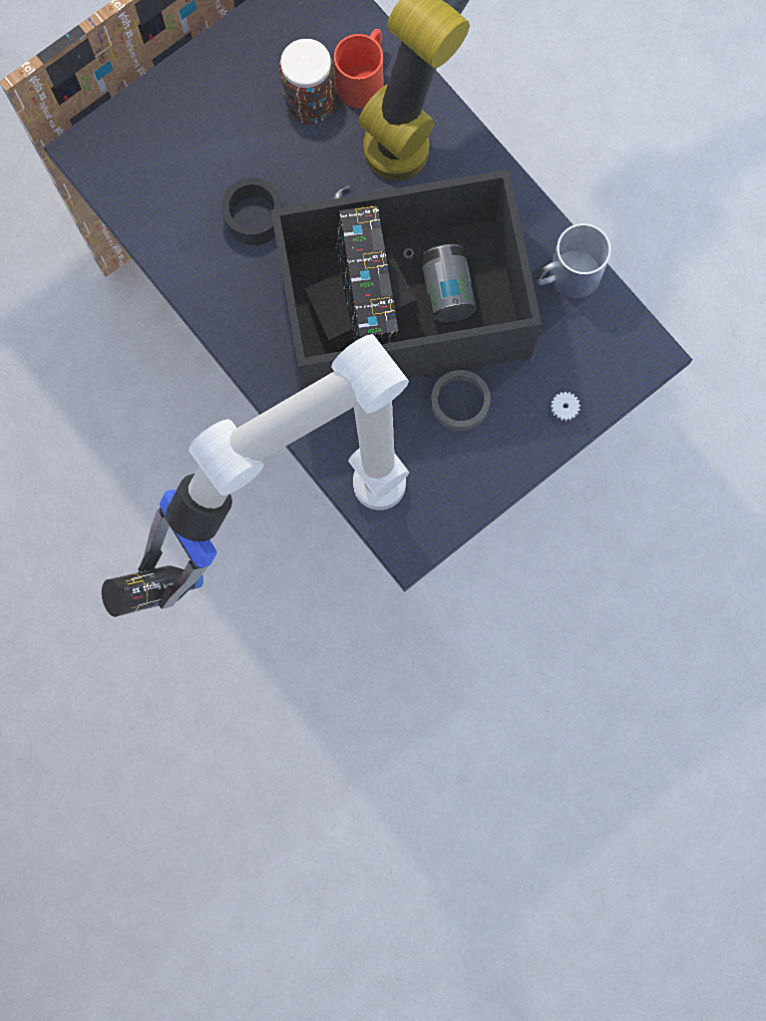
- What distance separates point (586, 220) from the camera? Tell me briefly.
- 3.14 metres, roughly.
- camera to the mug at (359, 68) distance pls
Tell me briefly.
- 2.55 metres, roughly.
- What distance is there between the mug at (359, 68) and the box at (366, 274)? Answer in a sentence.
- I get 0.48 metres.
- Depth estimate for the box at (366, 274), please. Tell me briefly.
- Somewhere near 2.28 metres.
